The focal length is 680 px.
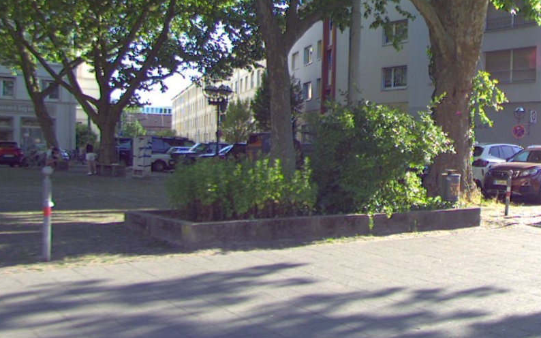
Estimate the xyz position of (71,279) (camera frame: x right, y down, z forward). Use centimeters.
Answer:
(-190, 104, 696)

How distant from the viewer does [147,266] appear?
754cm

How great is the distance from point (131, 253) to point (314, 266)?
7.24ft

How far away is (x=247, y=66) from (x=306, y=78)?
65.9 ft

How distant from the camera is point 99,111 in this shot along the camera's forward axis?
34651 millimetres

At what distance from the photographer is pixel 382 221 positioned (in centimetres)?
1059

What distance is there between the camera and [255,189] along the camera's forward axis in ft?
31.7

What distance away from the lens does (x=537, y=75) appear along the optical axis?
3168cm

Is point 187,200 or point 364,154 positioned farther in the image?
point 364,154

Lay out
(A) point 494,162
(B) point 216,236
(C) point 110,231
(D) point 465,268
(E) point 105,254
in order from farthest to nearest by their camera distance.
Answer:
1. (A) point 494,162
2. (C) point 110,231
3. (B) point 216,236
4. (E) point 105,254
5. (D) point 465,268

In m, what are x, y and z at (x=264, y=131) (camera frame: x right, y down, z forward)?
(-0.16, -1.28, 24.10)

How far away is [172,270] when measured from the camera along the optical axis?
7.38m

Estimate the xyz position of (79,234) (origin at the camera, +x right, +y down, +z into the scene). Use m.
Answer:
(-2.52, 0.84, 9.57)

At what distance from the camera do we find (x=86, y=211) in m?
12.4

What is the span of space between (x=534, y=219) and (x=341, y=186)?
15.1 feet

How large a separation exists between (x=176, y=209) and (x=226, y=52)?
1045 inches

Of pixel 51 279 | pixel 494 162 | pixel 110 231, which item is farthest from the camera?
pixel 494 162

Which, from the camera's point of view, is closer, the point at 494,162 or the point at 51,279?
the point at 51,279

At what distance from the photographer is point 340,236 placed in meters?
9.91

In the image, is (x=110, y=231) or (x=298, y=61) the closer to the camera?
(x=110, y=231)

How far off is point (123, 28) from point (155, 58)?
2073 mm

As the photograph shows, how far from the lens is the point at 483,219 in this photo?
12.2 m

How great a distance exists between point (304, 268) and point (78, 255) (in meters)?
2.55
